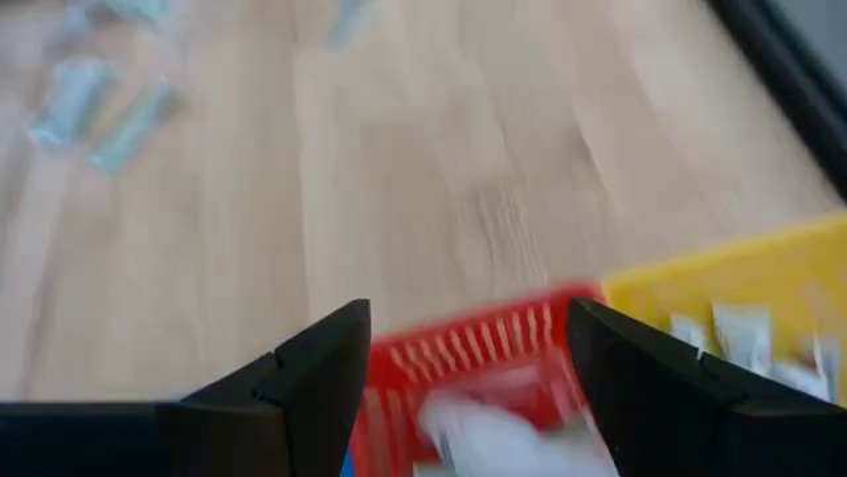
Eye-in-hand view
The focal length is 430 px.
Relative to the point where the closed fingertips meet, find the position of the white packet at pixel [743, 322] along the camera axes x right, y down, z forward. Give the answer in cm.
(14.0, 1.9, 9.1)

